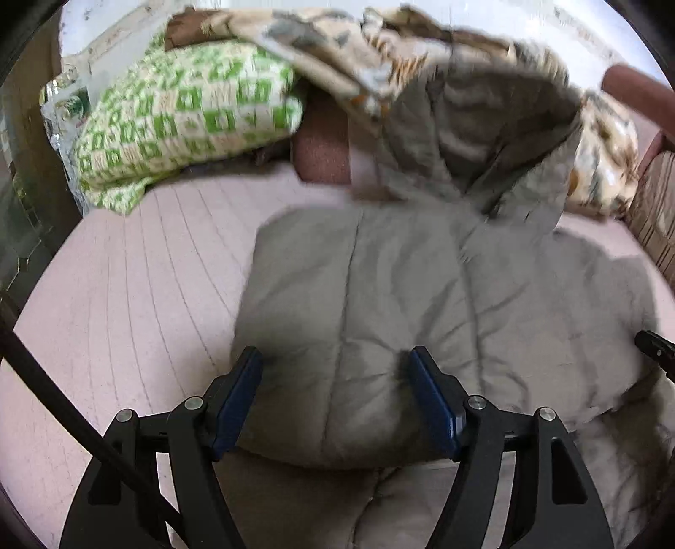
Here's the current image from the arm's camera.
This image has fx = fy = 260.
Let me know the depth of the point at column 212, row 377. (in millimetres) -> 174 millimetres
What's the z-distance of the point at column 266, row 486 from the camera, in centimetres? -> 10.0 centimetres
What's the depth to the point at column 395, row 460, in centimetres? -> 8.9 centimetres
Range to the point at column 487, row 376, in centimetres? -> 9.8 centimetres
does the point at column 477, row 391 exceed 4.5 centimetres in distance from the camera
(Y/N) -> Y
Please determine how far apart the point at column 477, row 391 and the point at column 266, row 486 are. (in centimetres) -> 11.4 centimetres
